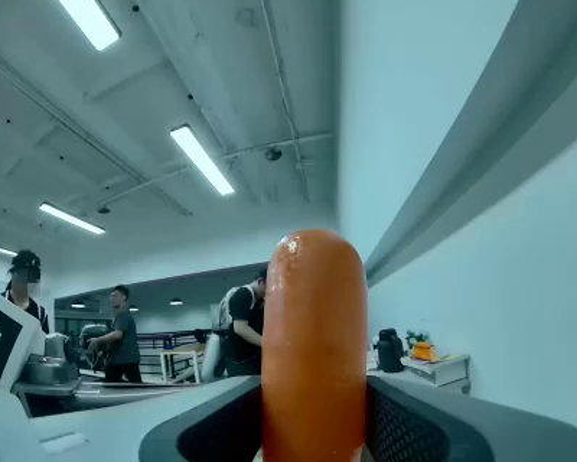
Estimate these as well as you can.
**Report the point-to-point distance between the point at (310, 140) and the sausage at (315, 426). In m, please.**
approx. 2.74 m

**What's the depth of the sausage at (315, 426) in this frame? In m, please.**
approx. 0.06 m

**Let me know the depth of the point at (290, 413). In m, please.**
approx. 0.07 m

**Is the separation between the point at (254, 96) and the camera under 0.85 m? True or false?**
false

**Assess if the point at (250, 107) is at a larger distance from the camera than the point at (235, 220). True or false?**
false

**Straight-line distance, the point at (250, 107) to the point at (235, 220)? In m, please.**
approx. 2.12 m

